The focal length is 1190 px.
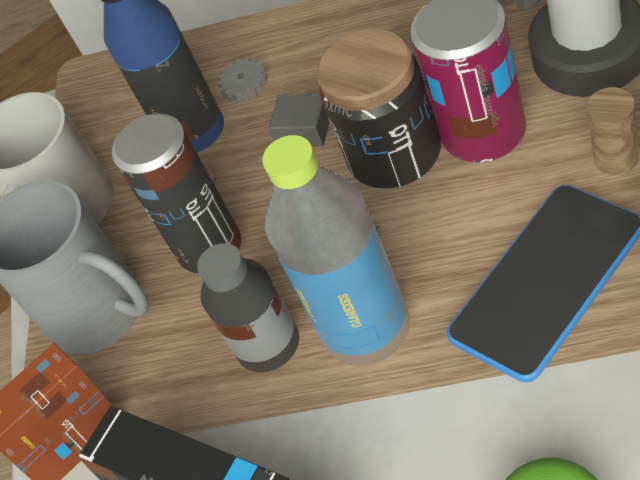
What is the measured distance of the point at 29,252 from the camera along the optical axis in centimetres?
89.6

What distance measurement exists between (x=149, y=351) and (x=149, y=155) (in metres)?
0.16

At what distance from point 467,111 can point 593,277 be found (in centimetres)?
14.8

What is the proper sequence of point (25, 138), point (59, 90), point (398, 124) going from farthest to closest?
point (59, 90) > point (25, 138) > point (398, 124)

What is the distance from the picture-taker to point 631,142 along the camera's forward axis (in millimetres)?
838

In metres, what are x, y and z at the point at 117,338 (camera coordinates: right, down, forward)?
(-0.153, 0.074, 0.894)

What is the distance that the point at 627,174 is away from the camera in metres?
0.86

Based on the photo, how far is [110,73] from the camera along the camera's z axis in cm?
107.5

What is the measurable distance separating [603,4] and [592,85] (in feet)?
0.21

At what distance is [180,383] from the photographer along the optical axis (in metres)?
0.86

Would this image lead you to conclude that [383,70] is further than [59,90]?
No

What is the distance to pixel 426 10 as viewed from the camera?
0.83 m

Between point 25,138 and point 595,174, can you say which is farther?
point 25,138

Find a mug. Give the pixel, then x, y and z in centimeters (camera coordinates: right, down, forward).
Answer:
(71, 275), at (-17.3, 2.5, 82.9)

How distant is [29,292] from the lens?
829mm

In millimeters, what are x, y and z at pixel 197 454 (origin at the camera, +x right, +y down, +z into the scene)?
(-74, 130, 719)

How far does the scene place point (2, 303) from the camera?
216.4cm

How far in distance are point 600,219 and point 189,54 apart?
1.124ft
